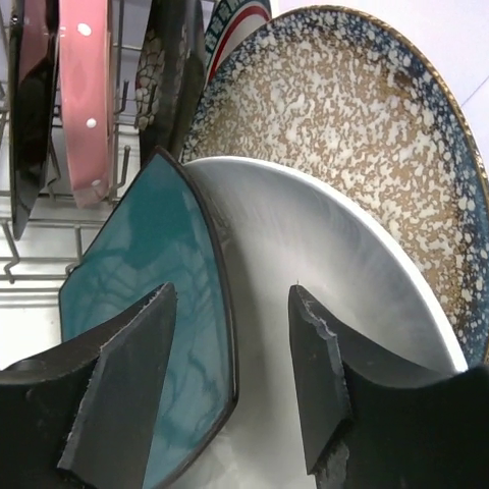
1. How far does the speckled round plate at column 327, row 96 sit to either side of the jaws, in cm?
For the speckled round plate at column 327, row 96: 4.8 cm right.
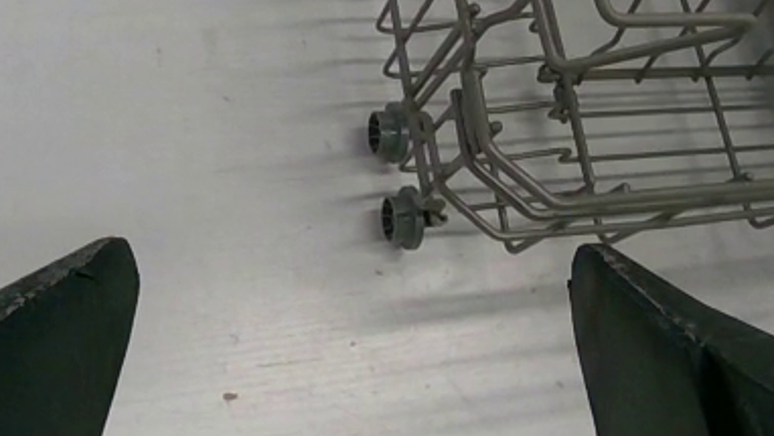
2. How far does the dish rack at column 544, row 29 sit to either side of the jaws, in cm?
For the dish rack at column 544, row 29: 6.6 cm right.
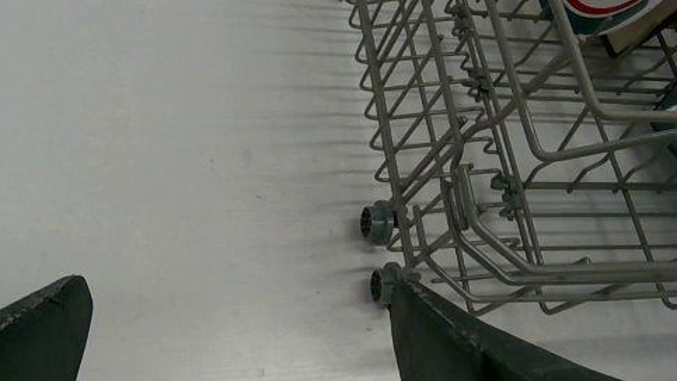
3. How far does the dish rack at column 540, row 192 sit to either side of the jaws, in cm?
For the dish rack at column 540, row 192: 25.2 cm right.
